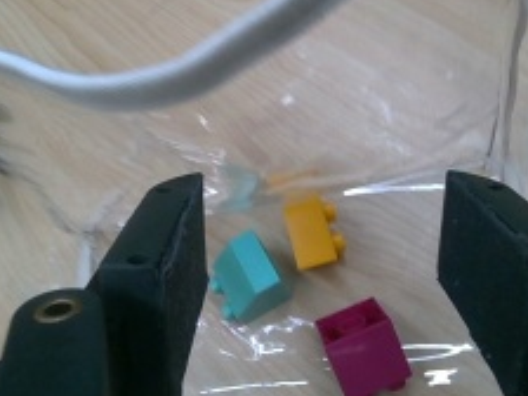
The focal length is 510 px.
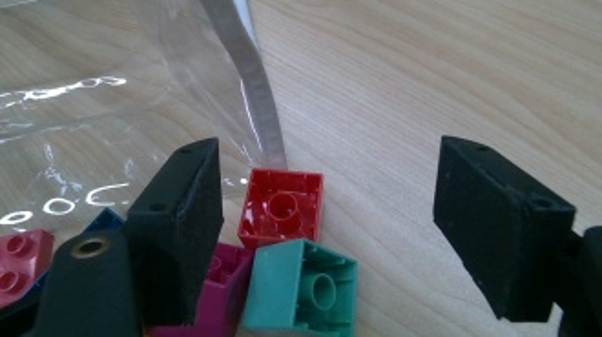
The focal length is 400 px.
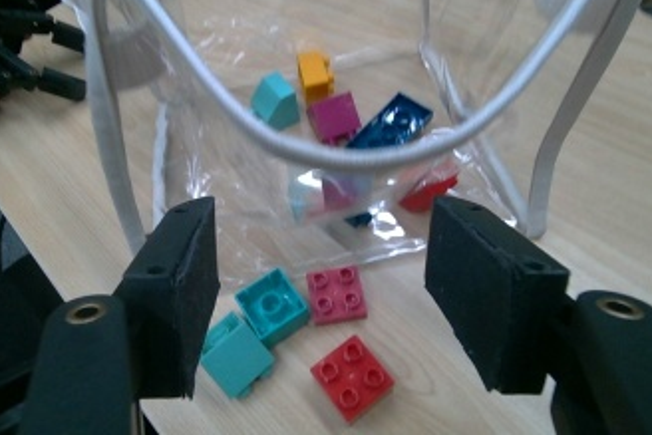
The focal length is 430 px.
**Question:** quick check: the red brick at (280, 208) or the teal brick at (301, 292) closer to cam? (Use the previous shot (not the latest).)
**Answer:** The teal brick.

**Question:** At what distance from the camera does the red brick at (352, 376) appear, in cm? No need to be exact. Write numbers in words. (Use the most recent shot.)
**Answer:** Twenty-two centimetres.

